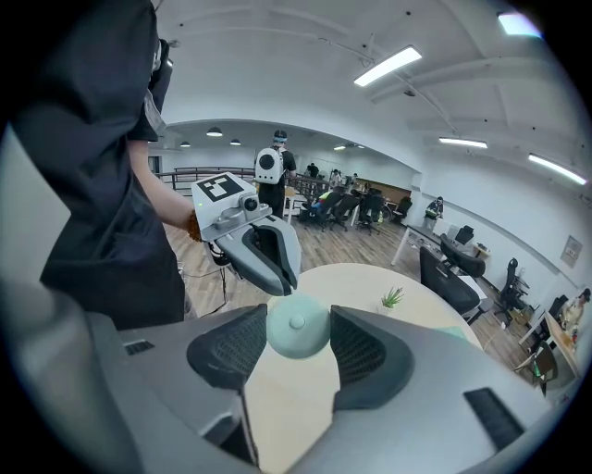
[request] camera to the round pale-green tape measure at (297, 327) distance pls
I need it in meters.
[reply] Approximately 0.092 m.
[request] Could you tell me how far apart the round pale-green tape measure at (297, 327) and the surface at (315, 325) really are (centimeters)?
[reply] About 1.4 cm, straight-line.
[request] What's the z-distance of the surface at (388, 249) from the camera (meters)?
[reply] Roughly 2.901 m from the viewpoint.
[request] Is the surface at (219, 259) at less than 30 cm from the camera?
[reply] yes
